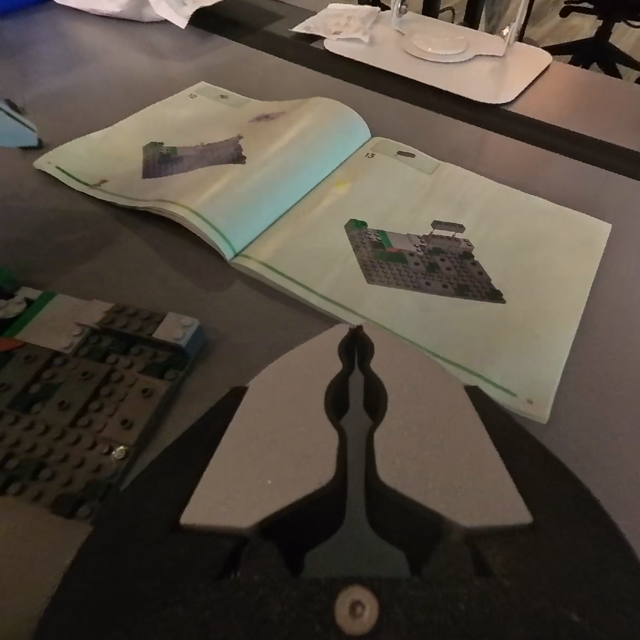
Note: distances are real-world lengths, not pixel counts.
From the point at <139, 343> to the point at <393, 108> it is 0.31m.
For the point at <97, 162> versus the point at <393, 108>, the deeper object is the point at <393, 108>.
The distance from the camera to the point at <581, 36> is 2.40m.
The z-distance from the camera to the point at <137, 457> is 0.17m.
